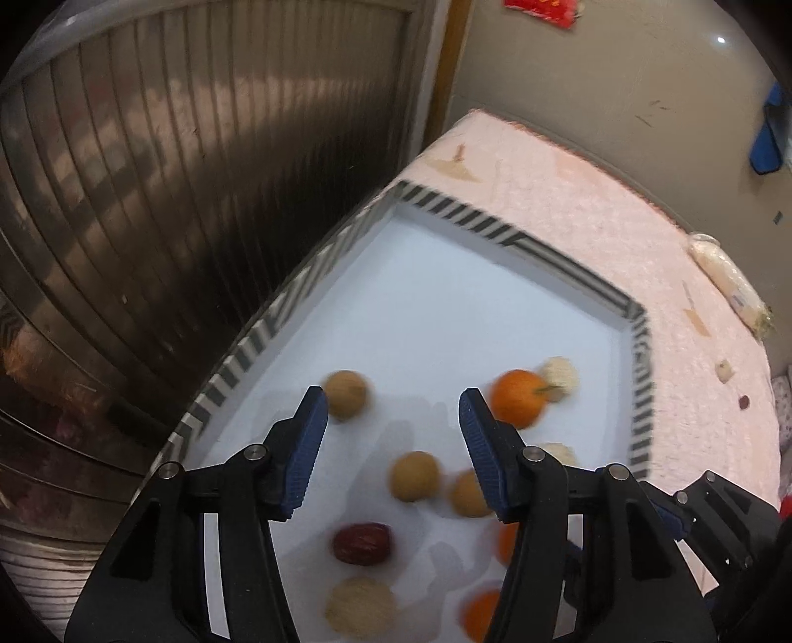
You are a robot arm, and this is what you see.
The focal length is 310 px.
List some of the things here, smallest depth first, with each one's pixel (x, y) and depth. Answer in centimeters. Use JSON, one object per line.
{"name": "red date", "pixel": [369, 544], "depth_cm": 10.2}
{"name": "beige round cookie", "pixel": [466, 497], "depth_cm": 11.6}
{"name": "beige round cookie", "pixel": [415, 476], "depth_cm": 11.7}
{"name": "beige round cookie", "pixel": [563, 453], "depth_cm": 13.2}
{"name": "beige round cookie", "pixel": [347, 391], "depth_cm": 13.3}
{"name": "white striped tray", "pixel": [312, 275], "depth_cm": 15.8}
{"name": "beige round cookie", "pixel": [562, 377], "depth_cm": 15.8}

